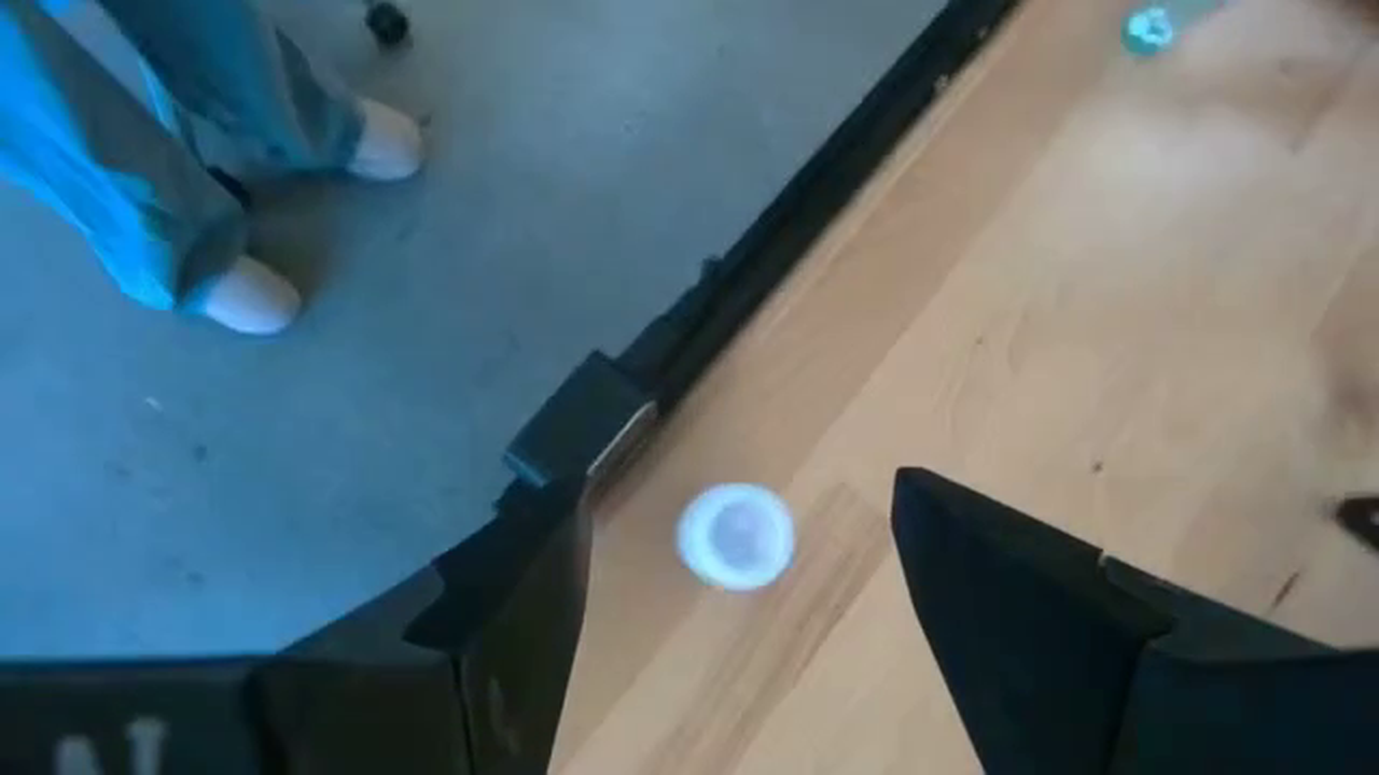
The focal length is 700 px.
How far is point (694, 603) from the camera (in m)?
0.261
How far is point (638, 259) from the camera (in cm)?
112.3
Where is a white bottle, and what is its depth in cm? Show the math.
Location: (735, 534)
Edge pixels: (734, 483), (734, 590)
Span in pixels = 590 - 483 = 107 px
Real span ~ 3.1 cm
Depth = focal length * real span / span in pixels = 700 * 3.1 / 107 = 20.3 cm
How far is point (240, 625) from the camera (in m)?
0.986
